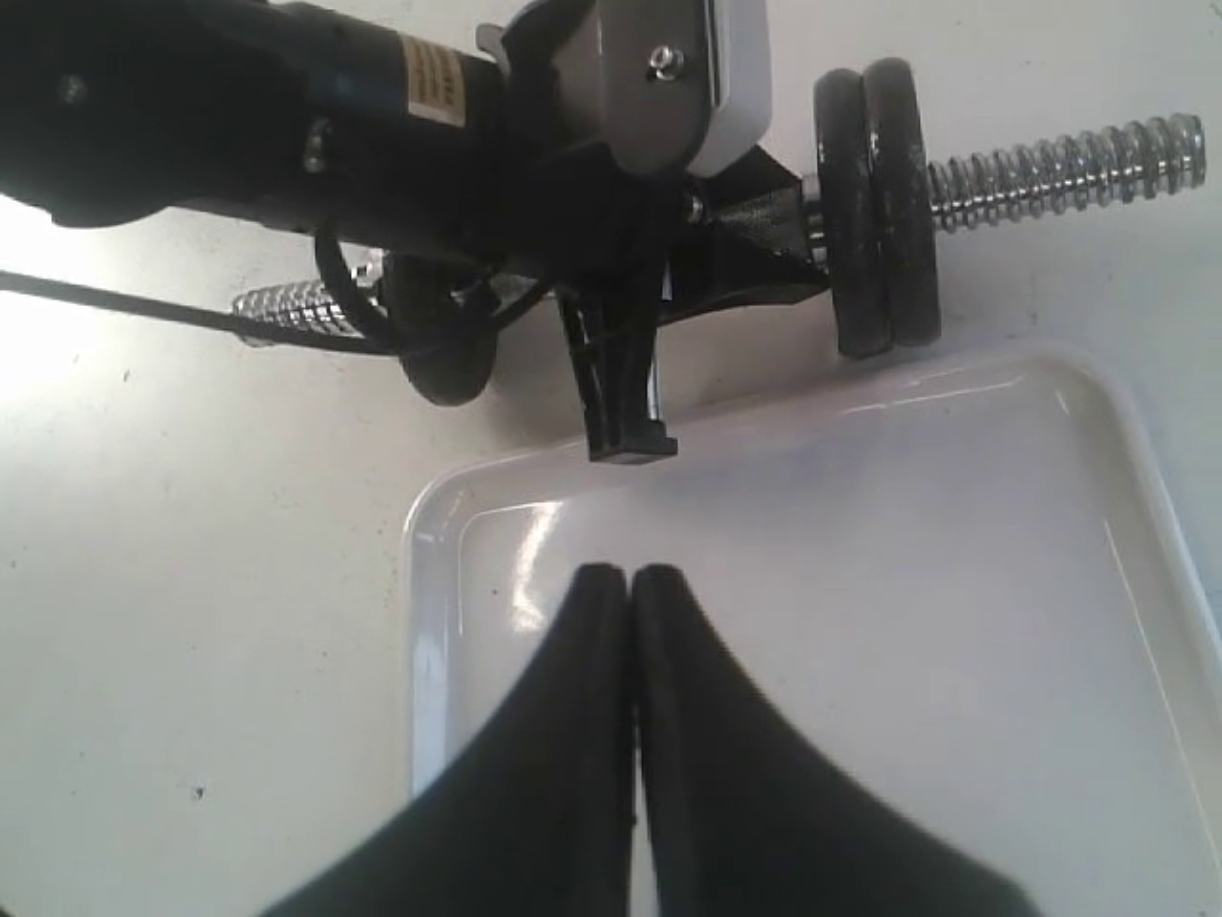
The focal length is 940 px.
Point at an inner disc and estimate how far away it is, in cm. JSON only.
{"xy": [842, 209], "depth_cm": 27.6}
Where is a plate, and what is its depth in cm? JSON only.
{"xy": [907, 201], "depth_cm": 27.0}
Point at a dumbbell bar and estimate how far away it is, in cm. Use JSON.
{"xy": [1062, 169], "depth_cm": 28.8}
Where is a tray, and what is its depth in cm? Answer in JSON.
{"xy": [955, 612], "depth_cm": 30.3}
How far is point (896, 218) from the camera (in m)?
0.27
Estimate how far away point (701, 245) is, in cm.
28.0
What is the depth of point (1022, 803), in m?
0.28
